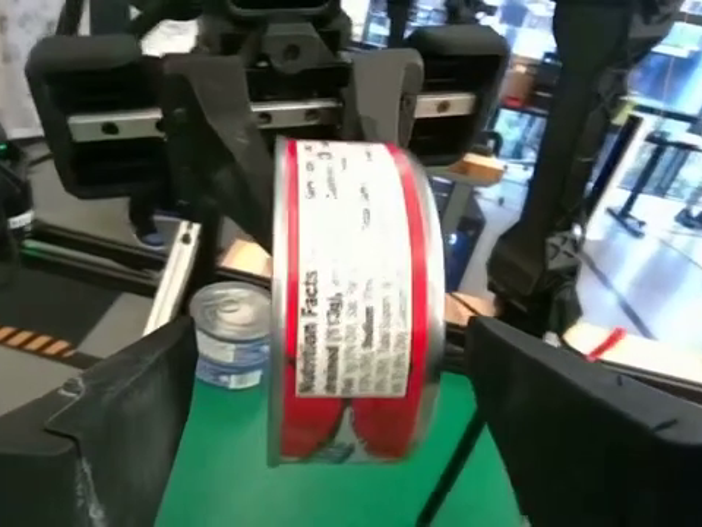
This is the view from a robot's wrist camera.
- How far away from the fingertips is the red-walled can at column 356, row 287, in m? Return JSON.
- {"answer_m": 0.016}
